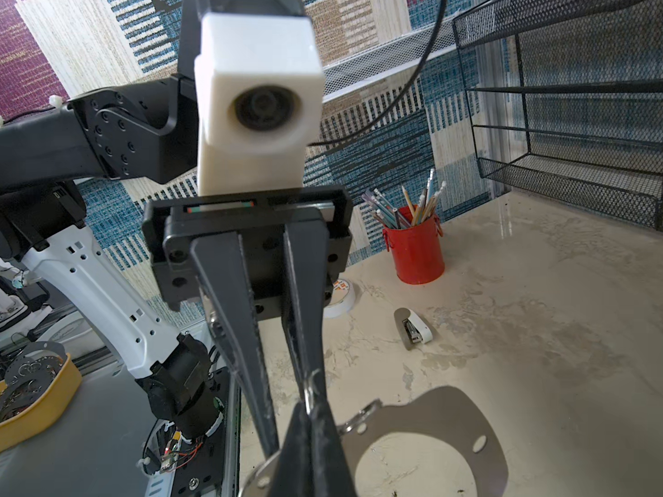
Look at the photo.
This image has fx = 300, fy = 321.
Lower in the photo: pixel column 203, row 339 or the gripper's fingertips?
The gripper's fingertips are lower in the photo.
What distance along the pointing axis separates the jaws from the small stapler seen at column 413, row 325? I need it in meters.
0.307 meters or so.
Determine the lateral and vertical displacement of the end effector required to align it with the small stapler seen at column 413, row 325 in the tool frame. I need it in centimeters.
Move 15.7 centimeters to the right and 23.3 centimeters down.
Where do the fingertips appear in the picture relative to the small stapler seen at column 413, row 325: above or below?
In the picture, the fingertips are below the small stapler seen at column 413, row 325.
